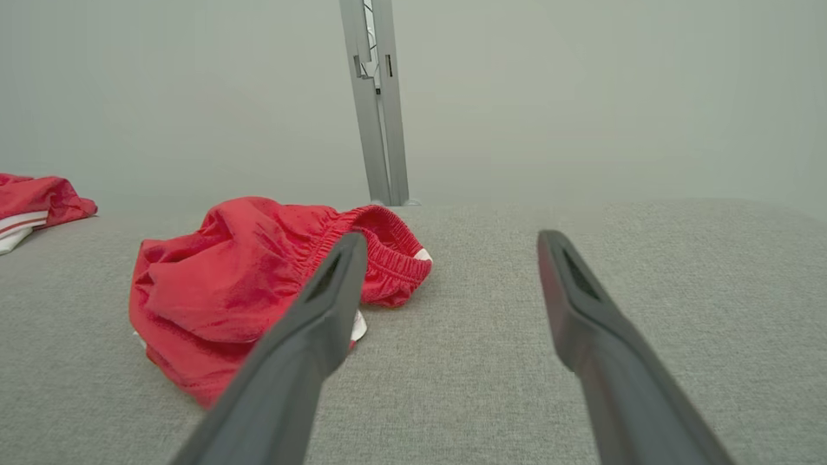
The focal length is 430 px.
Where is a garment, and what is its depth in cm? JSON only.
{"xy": [221, 276], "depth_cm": 25.3}
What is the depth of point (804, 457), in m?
0.20
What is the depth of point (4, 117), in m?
0.79
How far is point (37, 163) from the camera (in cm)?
83.2
